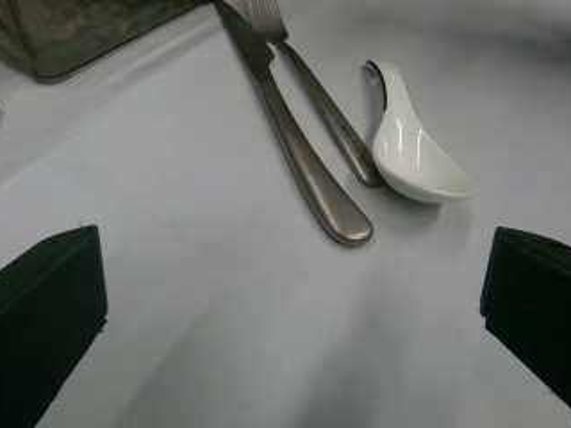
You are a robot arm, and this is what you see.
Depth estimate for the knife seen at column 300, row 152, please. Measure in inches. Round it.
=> Roughly 7 in
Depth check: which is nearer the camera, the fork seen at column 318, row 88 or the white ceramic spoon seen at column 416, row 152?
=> The white ceramic spoon
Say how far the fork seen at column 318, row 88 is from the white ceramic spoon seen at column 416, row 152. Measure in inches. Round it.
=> Roughly 3 in
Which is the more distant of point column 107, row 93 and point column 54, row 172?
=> Point column 107, row 93
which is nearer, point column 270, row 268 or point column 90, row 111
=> Point column 270, row 268
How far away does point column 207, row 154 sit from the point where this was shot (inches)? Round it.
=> Roughly 7 in
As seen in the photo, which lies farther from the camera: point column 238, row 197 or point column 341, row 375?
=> Point column 238, row 197
